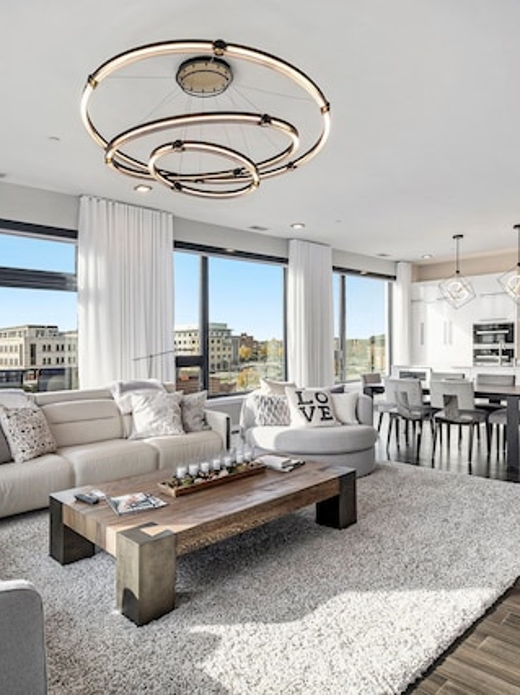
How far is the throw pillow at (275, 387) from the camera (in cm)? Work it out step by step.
Edge pixels: (260, 381), (295, 387)
Actual size ~ 37.2 cm
Size in pixels = sqrt((295 - 260)**2 + (387 - 381)**2) = 36 px
Focal length ~ 520 px
Depth = focal length * actual size / size in pixels = 520 * 37.2 / 36 = 537.3 cm
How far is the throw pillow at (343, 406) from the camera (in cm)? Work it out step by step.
Edge pixels: (345, 392), (345, 424)
Actual size ~ 32.3 cm
Size in pixels = 424 - 392 = 32 px
Depth = focal length * actual size / size in pixels = 520 * 32.3 / 32 = 524.9 cm
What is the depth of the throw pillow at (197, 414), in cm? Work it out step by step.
Edge pixels: (192, 393), (196, 431)
Actual size ~ 37.7 cm
Size in pixels = sqrt((196 - 192)**2 + (431 - 393)**2) = 38 px
Depth = focal length * actual size / size in pixels = 520 * 37.7 / 38 = 515.9 cm
